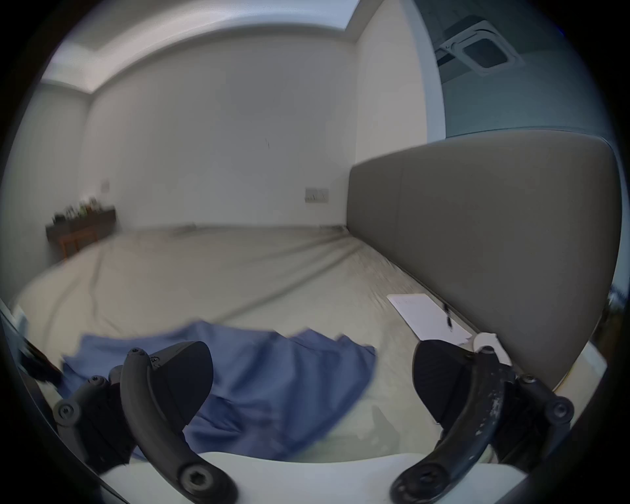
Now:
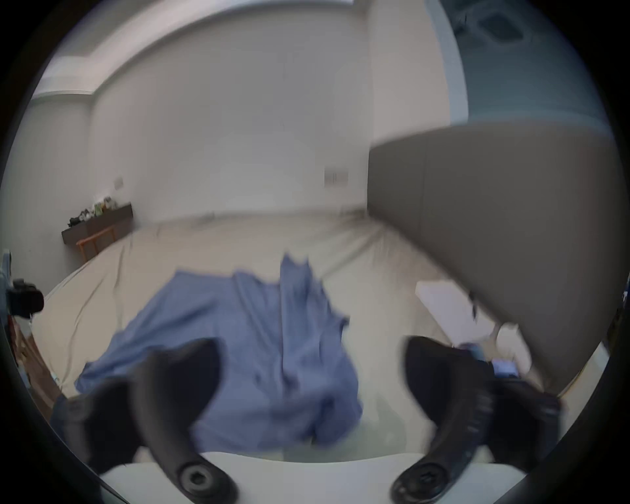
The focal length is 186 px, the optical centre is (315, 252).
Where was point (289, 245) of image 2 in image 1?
[264, 256]
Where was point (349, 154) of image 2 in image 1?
[330, 172]
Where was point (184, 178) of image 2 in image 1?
[168, 187]
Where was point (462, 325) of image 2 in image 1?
[438, 333]
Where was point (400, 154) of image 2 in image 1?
[377, 173]
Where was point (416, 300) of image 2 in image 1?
[389, 311]
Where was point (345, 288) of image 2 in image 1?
[317, 300]
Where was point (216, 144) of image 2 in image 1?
[201, 156]
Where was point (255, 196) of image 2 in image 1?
[235, 210]
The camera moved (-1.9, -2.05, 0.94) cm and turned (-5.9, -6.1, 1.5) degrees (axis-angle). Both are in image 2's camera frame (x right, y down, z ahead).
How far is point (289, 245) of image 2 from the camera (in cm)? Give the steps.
Match in image 1: (264, 256)
Lens distortion: small
With the camera's turn undone = (264, 256) rotated by (5.9, 6.1, -1.5) degrees = (285, 238)
Disparity in y = 238 − 245 = -7 px, too small to triangulate
Depth by eye ≈ 77.6 cm
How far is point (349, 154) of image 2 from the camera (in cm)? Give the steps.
Match in image 1: (330, 172)
Lens distortion: too large to triangulate
Depth by eye ≈ 124.6 cm
